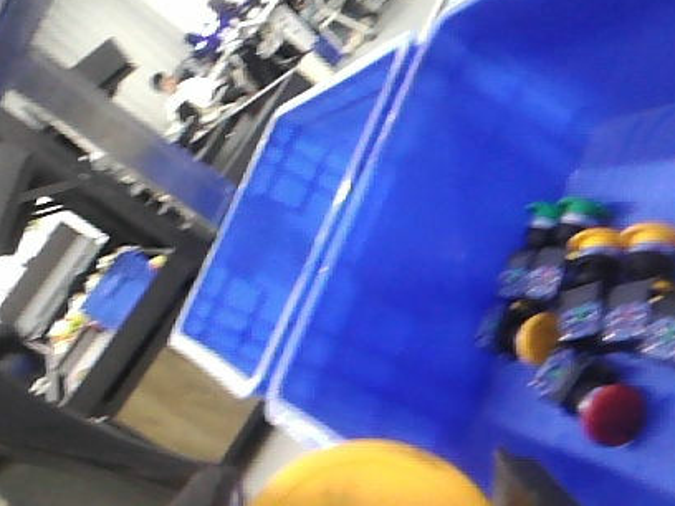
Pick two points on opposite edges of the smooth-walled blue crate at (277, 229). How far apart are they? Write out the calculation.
True size ≈ 32.6 cm
Edges: (211, 370), (351, 67)
Size in the image = √((351 − 211)² + (370 − 67)²) = 334 px
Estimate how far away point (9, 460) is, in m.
0.186
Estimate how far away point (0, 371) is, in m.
0.196
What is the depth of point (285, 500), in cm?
10.0
